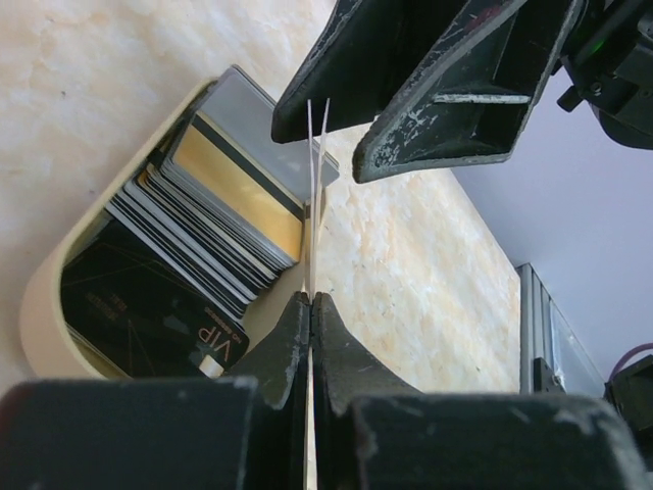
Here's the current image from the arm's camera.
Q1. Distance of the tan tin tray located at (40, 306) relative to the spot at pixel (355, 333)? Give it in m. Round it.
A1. Just about 0.21 metres.

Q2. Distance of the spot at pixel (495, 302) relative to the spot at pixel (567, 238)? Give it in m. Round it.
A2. Just about 0.25 metres.

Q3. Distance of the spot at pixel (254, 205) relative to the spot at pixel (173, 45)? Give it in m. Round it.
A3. Just about 0.14 metres.

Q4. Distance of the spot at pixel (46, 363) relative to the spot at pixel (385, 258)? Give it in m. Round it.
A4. Just about 0.29 metres.

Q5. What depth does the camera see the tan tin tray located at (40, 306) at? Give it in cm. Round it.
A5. About 14 centimetres from the camera.

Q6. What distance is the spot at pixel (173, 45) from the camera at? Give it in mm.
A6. Around 291 millimetres.

